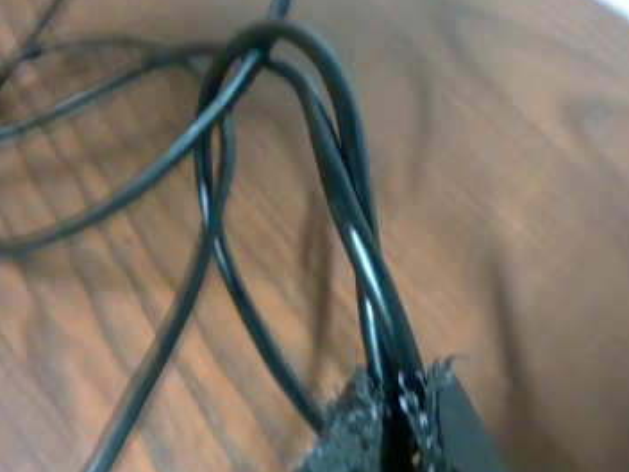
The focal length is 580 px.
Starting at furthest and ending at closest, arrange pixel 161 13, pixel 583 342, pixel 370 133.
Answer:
1. pixel 161 13
2. pixel 370 133
3. pixel 583 342

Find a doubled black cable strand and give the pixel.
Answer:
[347, 174]

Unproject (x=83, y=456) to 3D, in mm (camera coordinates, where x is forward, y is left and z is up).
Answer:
(172, 63, -61)

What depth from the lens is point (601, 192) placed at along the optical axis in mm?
232

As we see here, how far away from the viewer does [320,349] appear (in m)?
0.190

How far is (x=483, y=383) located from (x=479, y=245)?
54mm

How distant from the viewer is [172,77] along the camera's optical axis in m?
0.257

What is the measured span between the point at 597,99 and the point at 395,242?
13.7 cm

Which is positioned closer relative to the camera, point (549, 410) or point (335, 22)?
point (549, 410)

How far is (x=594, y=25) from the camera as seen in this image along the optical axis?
298mm

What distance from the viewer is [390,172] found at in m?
0.233

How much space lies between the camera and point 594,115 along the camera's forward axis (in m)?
0.258

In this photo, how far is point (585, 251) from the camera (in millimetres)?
215

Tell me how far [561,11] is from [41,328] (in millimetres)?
289

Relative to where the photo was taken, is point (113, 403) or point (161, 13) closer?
point (113, 403)

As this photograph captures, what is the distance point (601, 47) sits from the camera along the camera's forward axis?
28.7cm

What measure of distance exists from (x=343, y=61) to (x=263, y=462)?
0.178m

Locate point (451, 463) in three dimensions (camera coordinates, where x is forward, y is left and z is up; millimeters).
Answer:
(65, -16, -26)
